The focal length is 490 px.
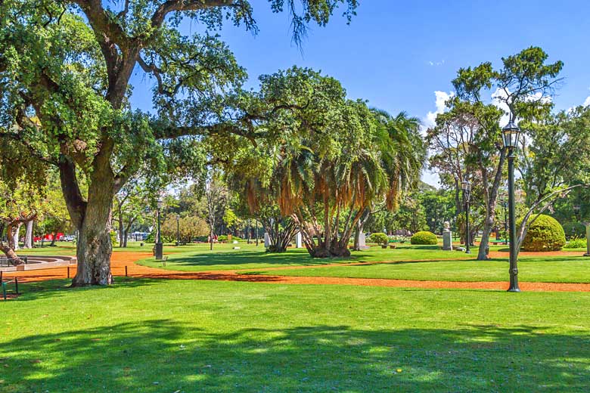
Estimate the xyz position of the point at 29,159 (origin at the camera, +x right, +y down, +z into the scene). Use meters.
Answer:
(-8.80, -1.24, 16.06)

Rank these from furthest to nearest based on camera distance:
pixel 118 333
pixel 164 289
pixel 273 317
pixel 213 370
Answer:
pixel 164 289 → pixel 273 317 → pixel 118 333 → pixel 213 370

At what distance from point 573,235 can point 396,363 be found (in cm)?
5303

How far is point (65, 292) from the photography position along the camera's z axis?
14219mm

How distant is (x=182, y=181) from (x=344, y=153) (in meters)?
13.1

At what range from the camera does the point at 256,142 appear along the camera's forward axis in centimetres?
1784

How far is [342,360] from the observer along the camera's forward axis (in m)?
6.00

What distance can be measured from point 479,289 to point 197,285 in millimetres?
9086

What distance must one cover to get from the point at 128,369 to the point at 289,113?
41.7 feet

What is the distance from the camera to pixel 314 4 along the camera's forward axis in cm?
1582

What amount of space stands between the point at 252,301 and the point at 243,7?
10892 mm

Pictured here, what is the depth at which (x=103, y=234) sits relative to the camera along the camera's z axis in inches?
623

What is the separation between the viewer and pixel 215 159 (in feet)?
63.1

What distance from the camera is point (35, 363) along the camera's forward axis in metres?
6.07

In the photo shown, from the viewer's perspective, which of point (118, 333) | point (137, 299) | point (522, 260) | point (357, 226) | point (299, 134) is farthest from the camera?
point (357, 226)

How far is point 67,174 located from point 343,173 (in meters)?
17.0

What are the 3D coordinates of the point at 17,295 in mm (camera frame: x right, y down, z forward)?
(-8085, 2901, 14156)

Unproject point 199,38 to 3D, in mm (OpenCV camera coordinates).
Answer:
(-3363, -5570, 17062)

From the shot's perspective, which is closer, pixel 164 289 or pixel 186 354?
pixel 186 354

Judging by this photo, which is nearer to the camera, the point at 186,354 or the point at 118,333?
the point at 186,354

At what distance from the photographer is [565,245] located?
42.8m

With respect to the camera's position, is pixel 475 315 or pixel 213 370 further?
pixel 475 315

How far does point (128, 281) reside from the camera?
17.9m
